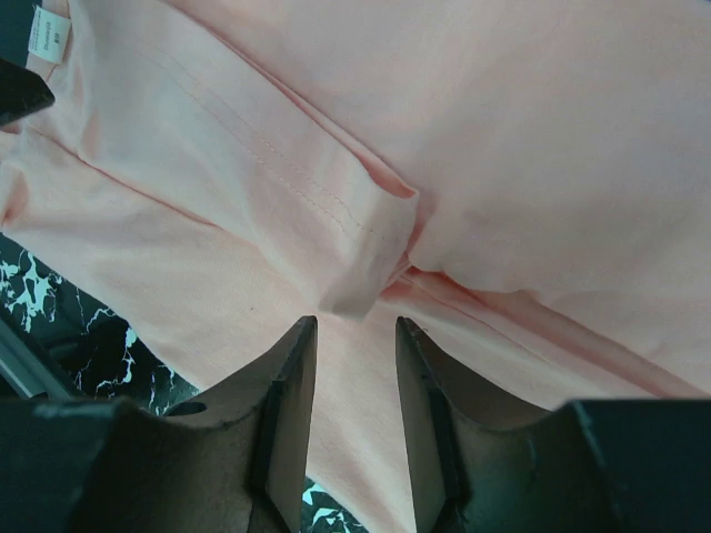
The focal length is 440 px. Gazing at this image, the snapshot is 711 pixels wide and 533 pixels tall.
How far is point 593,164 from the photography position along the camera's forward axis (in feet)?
0.442

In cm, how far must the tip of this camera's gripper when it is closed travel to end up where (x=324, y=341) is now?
4.0

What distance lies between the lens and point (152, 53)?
0.666ft

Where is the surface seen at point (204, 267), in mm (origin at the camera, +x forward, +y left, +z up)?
(210, 75, 2)

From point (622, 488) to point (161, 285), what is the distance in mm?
225

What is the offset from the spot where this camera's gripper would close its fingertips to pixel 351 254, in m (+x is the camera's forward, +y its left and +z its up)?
(0.014, 0.001, 0.026)

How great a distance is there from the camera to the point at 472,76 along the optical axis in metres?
0.145

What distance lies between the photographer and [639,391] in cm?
13.7

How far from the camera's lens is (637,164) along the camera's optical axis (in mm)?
131

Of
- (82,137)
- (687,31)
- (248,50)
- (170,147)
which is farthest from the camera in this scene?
(82,137)

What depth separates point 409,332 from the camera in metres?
0.126

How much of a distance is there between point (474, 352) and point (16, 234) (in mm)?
274

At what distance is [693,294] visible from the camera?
0.127 metres

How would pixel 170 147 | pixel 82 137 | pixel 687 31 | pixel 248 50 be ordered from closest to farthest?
1. pixel 687 31
2. pixel 248 50
3. pixel 170 147
4. pixel 82 137

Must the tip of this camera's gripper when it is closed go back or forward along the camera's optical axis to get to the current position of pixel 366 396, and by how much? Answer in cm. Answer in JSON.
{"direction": "forward", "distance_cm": 3.2}

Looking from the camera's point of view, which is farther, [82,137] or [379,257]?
[82,137]

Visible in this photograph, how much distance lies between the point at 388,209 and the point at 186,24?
0.129 meters

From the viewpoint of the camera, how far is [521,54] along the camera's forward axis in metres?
0.138

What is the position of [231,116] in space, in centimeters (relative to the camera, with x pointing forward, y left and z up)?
(18.6, 5.5, 6.7)

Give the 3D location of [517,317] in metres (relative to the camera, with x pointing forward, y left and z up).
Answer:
(0.151, -0.055, -0.016)

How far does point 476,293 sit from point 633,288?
0.161ft

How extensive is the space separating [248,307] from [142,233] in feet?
0.248

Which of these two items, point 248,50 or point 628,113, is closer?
point 628,113

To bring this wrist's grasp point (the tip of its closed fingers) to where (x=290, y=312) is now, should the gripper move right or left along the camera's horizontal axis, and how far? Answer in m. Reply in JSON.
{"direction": "left", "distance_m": 0.028}

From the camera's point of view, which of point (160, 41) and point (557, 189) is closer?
point (557, 189)

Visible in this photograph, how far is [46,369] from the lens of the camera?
0.294m
